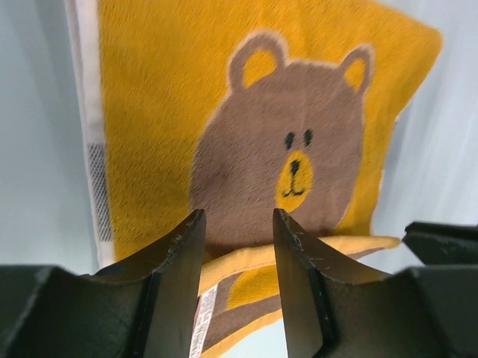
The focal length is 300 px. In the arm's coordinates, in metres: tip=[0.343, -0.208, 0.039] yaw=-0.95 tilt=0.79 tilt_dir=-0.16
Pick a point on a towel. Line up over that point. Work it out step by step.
Towel: at (254, 134)
Going straight down, the gripper lands at: (210, 196)
Gap right in the picture ≈ 0.030 m
Gap up in the picture ≈ 0.031 m
Picture right, in the arm's axes = (cos(yaw), sin(yaw)) = (cos(-0.95), sin(-0.95)) = (0.582, -0.813)
Picture up, in the arm's axes = (-sin(yaw), cos(yaw)) = (0.813, 0.582)
Move = gap right × picture right + gap up × picture up = 0.030 × (0.582, -0.813) + 0.031 × (0.813, 0.582) = (0.043, -0.006) m
Target = tip + move = (0.343, -0.208) + (0.043, -0.006) = (0.386, -0.214) m
Length of the move = √(0.043² + (-0.006)²) = 0.043 m
Lined up before moving (within 0.02 m)? 0.043 ≥ 0.02, so no
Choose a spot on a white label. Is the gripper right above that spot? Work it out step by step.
White label: at (205, 312)
Going straight down, the gripper lands at: (210, 196)
Gap right in the picture ≈ -0.012 m
Gap up in the picture ≈ -0.071 m
Picture right, in the arm's axes = (cos(yaw), sin(yaw)) = (cos(-0.95), sin(-0.95)) = (0.582, -0.813)
Picture up, in the arm's axes = (-sin(yaw), cos(yaw)) = (0.813, 0.582)
Move = gap right × picture right + gap up × picture up = -0.012 × (0.582, -0.813) + (-0.071) × (0.813, 0.582) = (-0.065, -0.032) m
Target = tip + move = (0.343, -0.208) + (-0.065, -0.032) = (0.278, -0.240) m
Length of the move = √((-0.065)² + (-0.032)²) = 0.072 m
Lined up (within 0.02 m)? 0.072 ≥ 0.02, so no
